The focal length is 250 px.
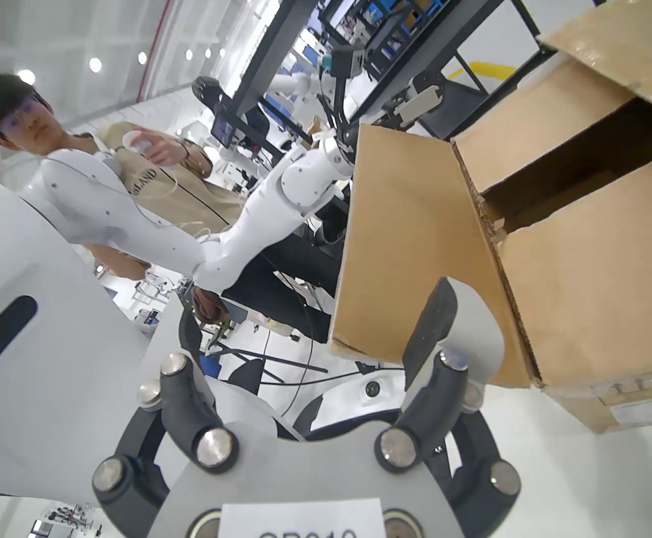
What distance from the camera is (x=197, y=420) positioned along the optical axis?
0.206 ft

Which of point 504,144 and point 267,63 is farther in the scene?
point 267,63

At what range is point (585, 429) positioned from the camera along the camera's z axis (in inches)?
8.26

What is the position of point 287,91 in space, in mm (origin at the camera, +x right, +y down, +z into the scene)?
(-170, -799, 1120)

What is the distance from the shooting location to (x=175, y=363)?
7.7cm

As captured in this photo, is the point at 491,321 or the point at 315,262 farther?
the point at 315,262

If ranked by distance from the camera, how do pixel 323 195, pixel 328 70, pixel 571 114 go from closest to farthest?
pixel 571 114, pixel 328 70, pixel 323 195

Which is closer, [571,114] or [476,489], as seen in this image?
[476,489]

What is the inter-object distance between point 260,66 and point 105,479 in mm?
754

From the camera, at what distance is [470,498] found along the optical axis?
2.34 inches

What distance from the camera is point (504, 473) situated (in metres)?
0.06

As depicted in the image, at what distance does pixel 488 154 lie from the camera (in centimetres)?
25.0

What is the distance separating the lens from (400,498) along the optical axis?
0.05 meters

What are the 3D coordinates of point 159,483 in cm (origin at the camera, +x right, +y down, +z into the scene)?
(-4.6, 6.2, 6.5)

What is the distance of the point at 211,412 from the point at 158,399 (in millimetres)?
20

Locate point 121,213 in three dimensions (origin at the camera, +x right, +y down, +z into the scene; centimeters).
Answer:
(-35.2, -8.7, 41.5)

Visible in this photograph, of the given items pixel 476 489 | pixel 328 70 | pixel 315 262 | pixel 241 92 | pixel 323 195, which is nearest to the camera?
pixel 476 489

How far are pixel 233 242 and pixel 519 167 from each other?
496 millimetres

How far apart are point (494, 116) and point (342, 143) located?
207 mm

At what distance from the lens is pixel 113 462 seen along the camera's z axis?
0.06 meters

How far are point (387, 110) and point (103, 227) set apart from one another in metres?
0.49

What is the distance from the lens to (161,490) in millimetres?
63
